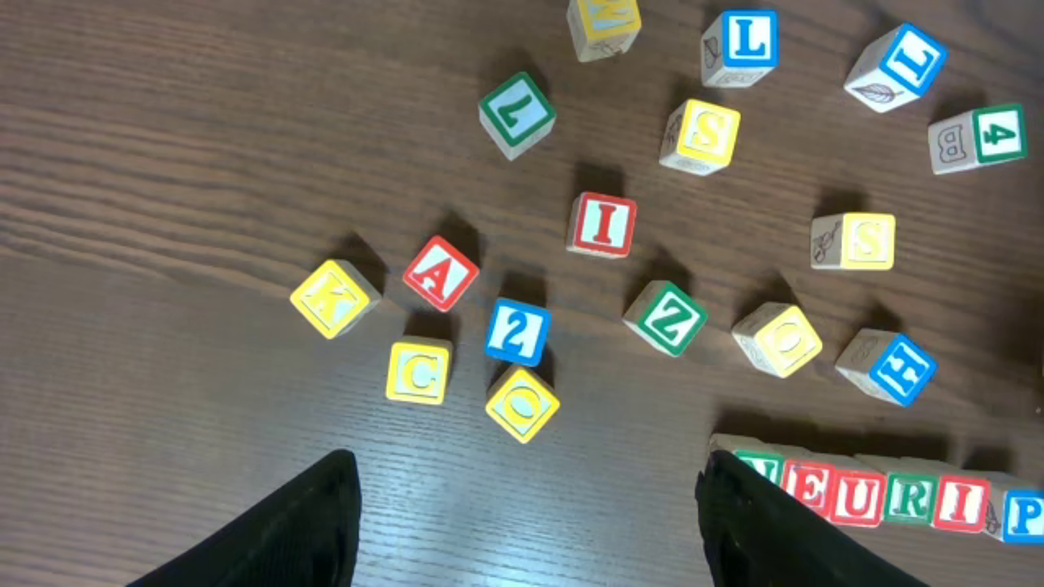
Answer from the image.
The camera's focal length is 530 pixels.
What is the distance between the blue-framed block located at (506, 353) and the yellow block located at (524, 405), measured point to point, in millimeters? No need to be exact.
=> 29
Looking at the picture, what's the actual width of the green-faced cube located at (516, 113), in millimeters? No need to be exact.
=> 33
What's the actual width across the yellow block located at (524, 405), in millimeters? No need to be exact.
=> 33
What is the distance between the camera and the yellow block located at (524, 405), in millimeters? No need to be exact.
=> 278
